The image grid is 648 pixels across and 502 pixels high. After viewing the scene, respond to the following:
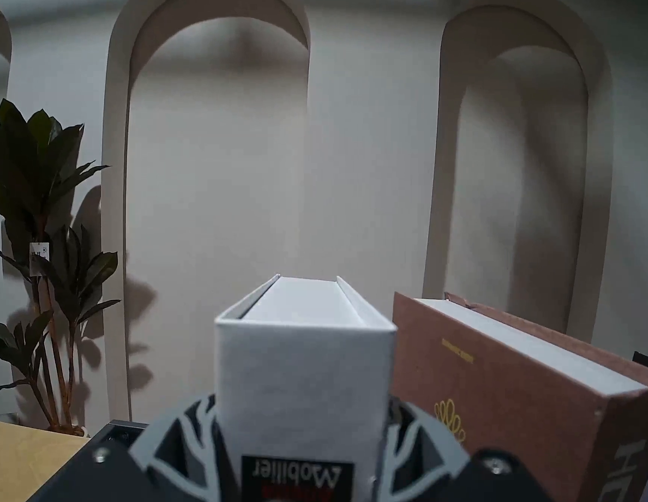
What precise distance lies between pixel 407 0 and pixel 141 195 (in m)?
1.348

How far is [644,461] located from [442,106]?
1698 mm

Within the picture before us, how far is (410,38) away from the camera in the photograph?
1.385 metres

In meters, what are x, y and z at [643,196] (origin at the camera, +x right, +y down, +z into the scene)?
(1.382, -0.258, 1.448)

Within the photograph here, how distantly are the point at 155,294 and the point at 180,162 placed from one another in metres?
0.602

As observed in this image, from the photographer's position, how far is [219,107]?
155.7cm

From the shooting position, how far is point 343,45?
137.8 cm

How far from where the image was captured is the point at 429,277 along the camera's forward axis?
1637 millimetres

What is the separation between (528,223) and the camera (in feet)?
5.384

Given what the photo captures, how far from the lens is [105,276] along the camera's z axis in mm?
1328

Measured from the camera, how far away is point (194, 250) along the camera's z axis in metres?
1.589

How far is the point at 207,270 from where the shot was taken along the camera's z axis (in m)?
1.596

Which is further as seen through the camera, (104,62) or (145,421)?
(145,421)

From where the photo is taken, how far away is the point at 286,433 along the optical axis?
0.084 m

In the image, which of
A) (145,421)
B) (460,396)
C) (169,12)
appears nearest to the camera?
(460,396)

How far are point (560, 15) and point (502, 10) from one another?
0.843 ft

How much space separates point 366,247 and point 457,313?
4.004 ft

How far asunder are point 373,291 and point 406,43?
950 mm

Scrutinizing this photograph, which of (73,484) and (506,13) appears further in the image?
(506,13)

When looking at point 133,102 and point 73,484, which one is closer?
point 73,484

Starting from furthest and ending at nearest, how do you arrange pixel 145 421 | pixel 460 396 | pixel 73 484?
pixel 145 421
pixel 460 396
pixel 73 484

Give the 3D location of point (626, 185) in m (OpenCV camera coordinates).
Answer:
(1.279, -0.294, 1.443)

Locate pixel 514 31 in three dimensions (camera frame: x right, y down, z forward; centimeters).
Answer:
(86.2, -99.9, 158.8)
